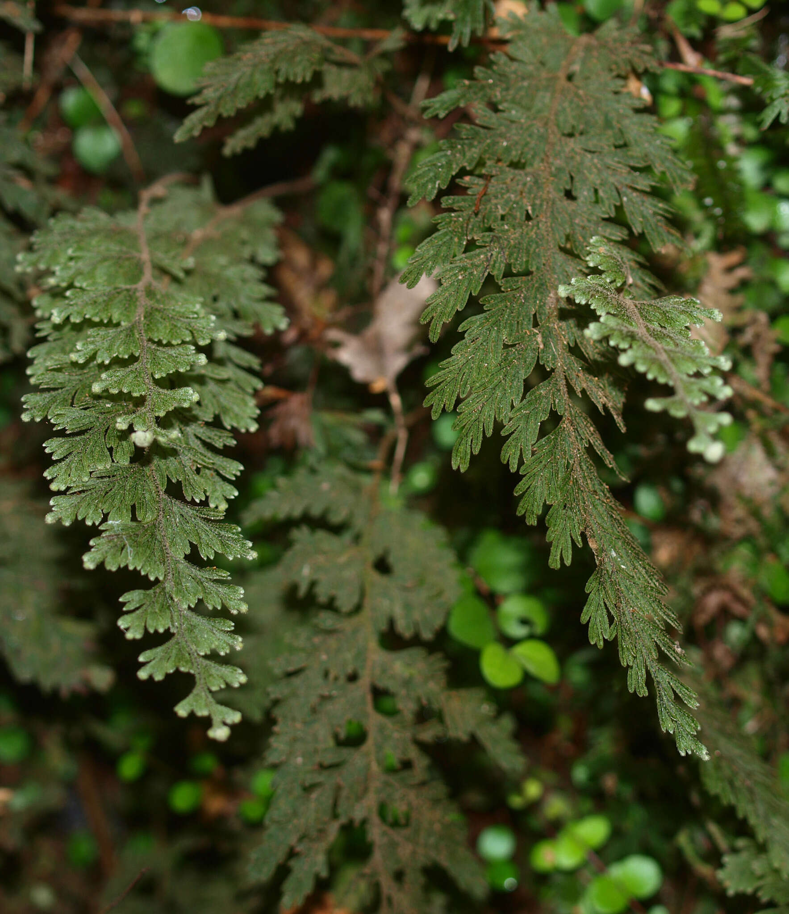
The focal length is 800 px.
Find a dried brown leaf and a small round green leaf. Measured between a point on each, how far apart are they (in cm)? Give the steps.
Dried brown leaf: at (384, 335), depth ≈ 14.6 cm
Small round green leaf: at (183, 55), depth ≈ 15.0 cm
Difference in the image plane ≈ 6.5 cm
Depth difference = 15.0 - 14.6 = 0.4 cm
Distance = √(difference in the image plane² + depth difference²) = √(6.5² + 0.4²) = 6.5 cm
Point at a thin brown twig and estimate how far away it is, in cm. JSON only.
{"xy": [398, 180], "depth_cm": 14.9}
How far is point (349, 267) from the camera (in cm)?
16.1
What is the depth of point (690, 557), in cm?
14.3
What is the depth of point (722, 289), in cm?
13.5
